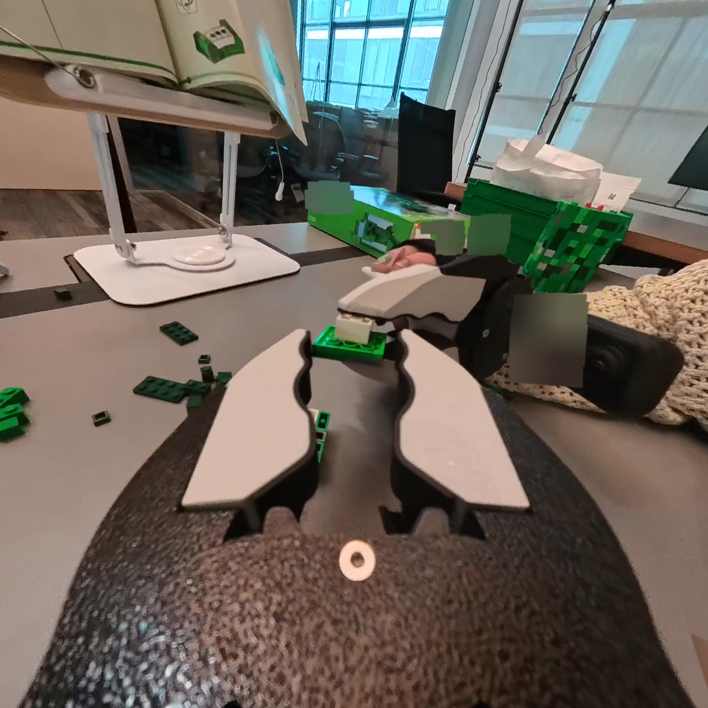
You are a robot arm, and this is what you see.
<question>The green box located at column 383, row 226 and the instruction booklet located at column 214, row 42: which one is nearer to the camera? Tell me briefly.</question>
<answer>The instruction booklet.</answer>
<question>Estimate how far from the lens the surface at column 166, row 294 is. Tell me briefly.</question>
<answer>That's 12.1 in.</answer>
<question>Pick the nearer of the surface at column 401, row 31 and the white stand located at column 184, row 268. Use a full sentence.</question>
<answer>That would be the white stand located at column 184, row 268.</answer>
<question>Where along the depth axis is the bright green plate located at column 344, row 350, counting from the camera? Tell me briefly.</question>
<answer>Around 5.3 in.</answer>
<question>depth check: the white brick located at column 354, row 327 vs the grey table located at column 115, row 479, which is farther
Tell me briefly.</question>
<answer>the grey table</answer>
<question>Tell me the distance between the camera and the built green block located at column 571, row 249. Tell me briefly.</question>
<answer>13.6 in from the camera.</answer>
